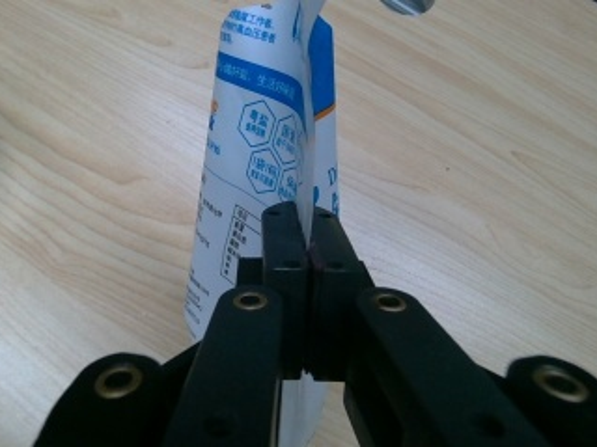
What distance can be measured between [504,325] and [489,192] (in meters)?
0.088

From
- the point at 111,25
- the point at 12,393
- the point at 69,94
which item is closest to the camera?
the point at 12,393

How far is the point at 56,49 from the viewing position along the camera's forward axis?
10.81 inches

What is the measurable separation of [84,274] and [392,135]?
0.732 ft

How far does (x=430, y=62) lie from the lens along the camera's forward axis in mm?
316

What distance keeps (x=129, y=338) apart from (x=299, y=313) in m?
0.181

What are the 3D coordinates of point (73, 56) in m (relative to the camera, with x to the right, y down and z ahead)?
(-0.161, -0.119, 0.275)

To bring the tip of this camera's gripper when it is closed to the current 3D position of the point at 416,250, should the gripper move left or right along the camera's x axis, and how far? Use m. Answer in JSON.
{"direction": "right", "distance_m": 0.077}

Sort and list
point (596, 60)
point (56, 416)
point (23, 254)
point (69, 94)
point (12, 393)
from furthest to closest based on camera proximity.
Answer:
point (596, 60)
point (69, 94)
point (23, 254)
point (12, 393)
point (56, 416)

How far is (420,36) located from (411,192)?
133 mm

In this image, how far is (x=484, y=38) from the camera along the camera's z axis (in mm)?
330

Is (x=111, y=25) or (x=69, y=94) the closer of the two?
(x=69, y=94)

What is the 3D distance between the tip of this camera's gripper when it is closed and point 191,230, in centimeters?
15.3

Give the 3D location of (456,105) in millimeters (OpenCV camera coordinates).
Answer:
(114, -87, 307)

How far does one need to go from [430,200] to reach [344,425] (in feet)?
0.500

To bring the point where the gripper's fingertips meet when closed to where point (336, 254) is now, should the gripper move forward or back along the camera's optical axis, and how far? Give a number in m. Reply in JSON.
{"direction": "back", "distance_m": 0.026}

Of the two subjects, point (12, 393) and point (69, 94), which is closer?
point (12, 393)

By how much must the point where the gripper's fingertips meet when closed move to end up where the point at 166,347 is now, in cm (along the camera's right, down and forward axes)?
(-7.5, 6.5, 11.5)

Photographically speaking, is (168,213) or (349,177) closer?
(168,213)

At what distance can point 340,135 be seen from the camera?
0.286 m

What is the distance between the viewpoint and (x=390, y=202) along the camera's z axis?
276mm

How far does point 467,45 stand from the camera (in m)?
0.326

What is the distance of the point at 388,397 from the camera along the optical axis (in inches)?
2.43

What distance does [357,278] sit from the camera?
0.080m

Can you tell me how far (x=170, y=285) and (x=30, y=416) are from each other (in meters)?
0.101

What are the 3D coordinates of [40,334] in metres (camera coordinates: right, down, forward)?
(-0.148, 0.064, 0.219)

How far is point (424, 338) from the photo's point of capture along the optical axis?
0.215 ft
